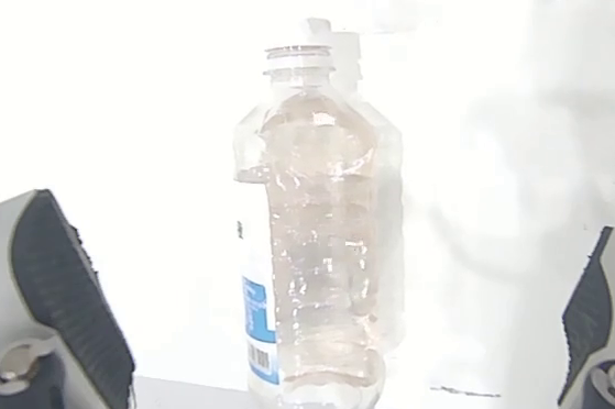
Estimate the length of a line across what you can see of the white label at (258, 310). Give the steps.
Real span: about 9.0 cm
Opposite edges: (250, 184), (264, 384)
Span in the image = sqrt((264 - 250)^2 + (384 - 184)^2) = 200 px
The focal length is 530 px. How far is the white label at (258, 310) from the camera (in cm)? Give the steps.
Distance = focal length * real span / span in the image = 530 * 9.0 / 200 = 23.9 cm
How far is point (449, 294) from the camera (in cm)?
27.2
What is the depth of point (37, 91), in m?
0.294
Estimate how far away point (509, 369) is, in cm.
27.5
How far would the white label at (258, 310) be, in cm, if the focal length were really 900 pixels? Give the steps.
Distance = focal length * real span / span in the image = 900 * 9.0 / 200 = 40.5 cm
